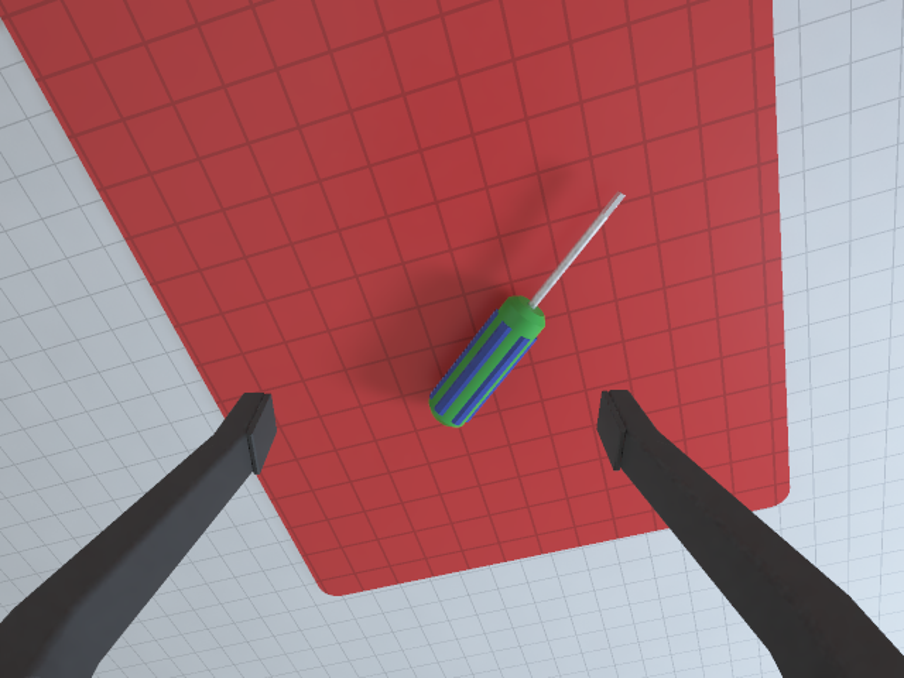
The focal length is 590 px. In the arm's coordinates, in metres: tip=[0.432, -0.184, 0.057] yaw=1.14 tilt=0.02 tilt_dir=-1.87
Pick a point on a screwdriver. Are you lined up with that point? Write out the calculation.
Screwdriver: pixel (500, 343)
Spot straight below the gripper: (442, 282)
Error right in the image: about 0.025 m
Error up in the image: about -0.019 m
Image right, in the arm's axes = (cos(yaw), sin(yaw)) = (cos(1.14), sin(1.14)) = (0.418, 0.909)
Image up, in the arm's axes = (-sin(yaw), cos(yaw)) = (-0.909, 0.418)
Move = error right * image right + error up * image up = 0.025 * (0.418, 0.909) + (-0.019) * (-0.909, 0.418) = (0.028, 0.015) m
Goal = tip + move = (0.432, -0.184) + (0.028, 0.015) = (0.460, -0.169) m
Length of the move = sqrt(0.028^2 + 0.015^2) = 0.032 m
Lined up (within 0.02 m)? 0.032 >= 0.02, so no
